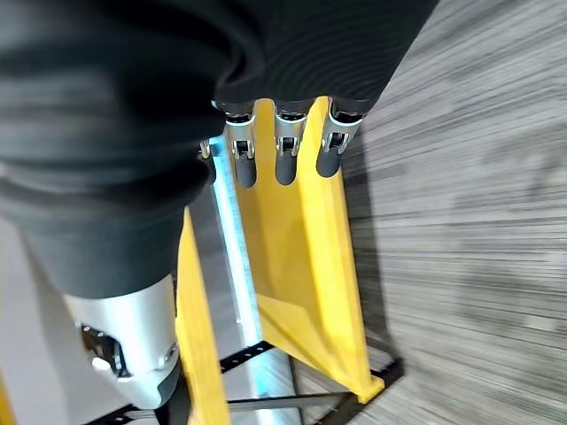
Please tell me the depth of the surface at (x=357, y=97) as seen from the camera.

Approx. 8.8 centimeters.

What distance is the surface at (x=464, y=40) from the camera at?

Approx. 46.7 centimeters.

How much depth separates the surface at (x=534, y=93) from the surface at (x=438, y=187)?

Approx. 14.0 centimeters.

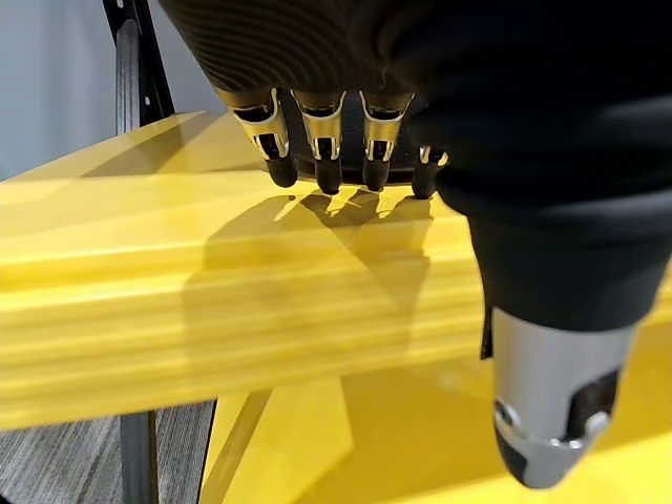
Please tell me the depth of the surface at (x=326, y=150) as seen from the camera.

Approx. 15.0 centimeters.

What distance is the surface at (x=276, y=315) from the camera at?

Approx. 13.1 centimeters.

How much depth separates the surface at (x=465, y=145) from the surface at (x=223, y=247)?

Approx. 7.2 centimeters.

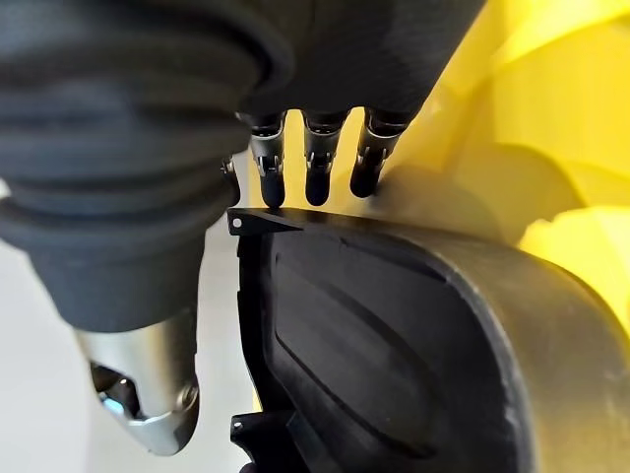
Please tell me the depth of the surface at (x=334, y=409) as seen from the camera.

Approx. 20.6 centimeters.

What distance is the surface at (x=305, y=387) from the camera at?

Approx. 24.2 centimeters.

How much depth separates the surface at (x=362, y=379) from the surface at (x=324, y=325)?

Approx. 2.9 centimeters.

